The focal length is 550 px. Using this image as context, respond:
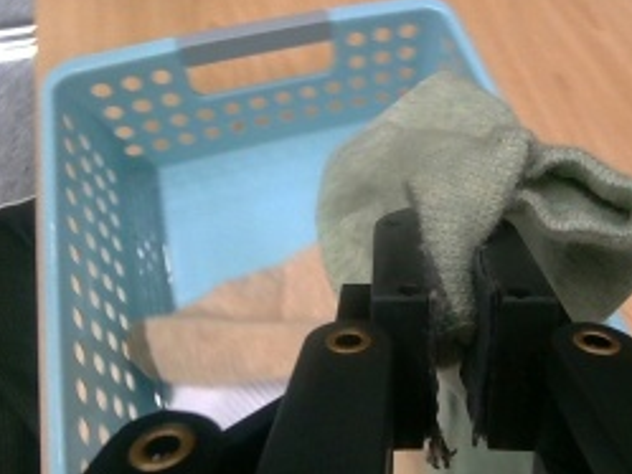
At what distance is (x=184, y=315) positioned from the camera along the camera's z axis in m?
0.274

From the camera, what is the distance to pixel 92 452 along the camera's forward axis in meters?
0.214

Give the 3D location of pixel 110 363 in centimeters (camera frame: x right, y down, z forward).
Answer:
(-8.8, 5.5, 25.2)

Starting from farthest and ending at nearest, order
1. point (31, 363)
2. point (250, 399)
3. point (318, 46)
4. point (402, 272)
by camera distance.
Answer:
point (318, 46) > point (31, 363) > point (250, 399) > point (402, 272)

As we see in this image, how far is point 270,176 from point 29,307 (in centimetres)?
15.6

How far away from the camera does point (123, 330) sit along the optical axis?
27.8 cm

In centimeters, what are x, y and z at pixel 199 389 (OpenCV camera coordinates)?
(-5.3, 7.0, 26.3)

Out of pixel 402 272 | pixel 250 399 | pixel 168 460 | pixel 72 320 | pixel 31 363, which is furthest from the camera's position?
pixel 31 363

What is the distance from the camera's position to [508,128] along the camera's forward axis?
102mm

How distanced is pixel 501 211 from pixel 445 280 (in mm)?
17

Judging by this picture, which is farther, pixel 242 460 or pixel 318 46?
pixel 318 46

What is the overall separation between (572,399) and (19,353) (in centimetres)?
32.6

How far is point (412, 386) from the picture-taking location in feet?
0.258

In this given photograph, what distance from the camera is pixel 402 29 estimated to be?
0.301m

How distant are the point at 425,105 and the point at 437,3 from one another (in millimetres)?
194

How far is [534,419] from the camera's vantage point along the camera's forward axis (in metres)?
0.077

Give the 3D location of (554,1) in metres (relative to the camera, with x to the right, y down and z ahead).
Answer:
(0.186, -0.185, 0.408)

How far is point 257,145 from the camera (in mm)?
352

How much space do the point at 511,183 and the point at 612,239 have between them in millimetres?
19

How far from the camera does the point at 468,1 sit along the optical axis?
41.0 cm

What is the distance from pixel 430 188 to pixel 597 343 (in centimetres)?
4.3

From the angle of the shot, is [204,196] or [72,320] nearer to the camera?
[72,320]

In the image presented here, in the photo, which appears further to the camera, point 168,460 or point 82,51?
point 82,51
